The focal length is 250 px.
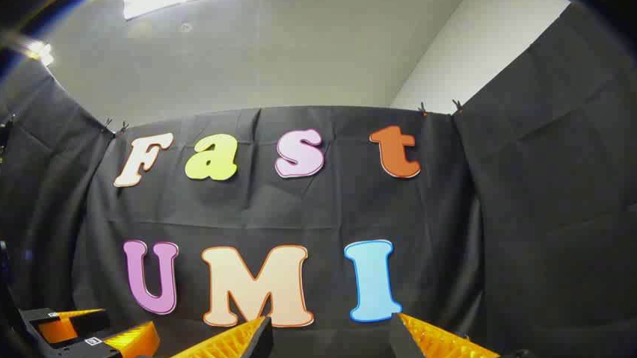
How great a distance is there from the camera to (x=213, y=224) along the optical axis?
0.786 metres

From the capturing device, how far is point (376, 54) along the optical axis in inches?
81.33

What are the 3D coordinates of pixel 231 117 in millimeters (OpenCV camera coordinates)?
(-424, -351, 1091)

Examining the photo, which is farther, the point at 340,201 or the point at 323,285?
the point at 340,201

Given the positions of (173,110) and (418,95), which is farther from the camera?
(173,110)

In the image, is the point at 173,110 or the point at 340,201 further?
the point at 173,110

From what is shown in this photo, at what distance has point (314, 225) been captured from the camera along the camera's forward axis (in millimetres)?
815

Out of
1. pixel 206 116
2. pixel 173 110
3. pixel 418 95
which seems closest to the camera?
pixel 206 116

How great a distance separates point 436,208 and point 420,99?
1.619 metres

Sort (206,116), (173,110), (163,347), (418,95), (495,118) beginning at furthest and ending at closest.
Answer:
(173,110) → (418,95) → (206,116) → (495,118) → (163,347)

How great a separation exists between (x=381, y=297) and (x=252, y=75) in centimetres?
250.6

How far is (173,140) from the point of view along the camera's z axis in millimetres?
1010

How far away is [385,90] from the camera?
8.510ft

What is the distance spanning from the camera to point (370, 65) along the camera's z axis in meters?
2.224

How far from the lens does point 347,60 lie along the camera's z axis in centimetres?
215.7

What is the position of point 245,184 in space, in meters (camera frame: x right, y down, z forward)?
(-0.278, 0.017, 0.887)

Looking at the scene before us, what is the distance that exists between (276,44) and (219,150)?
162.2 cm

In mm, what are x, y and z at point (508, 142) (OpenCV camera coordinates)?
(731, -198, 717)

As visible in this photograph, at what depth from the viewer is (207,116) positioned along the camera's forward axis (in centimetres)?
110.1

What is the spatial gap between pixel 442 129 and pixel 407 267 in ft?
2.527

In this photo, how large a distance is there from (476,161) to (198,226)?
1156 millimetres

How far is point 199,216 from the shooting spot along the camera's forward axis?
0.800 m

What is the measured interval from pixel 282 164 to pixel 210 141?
1.224 feet
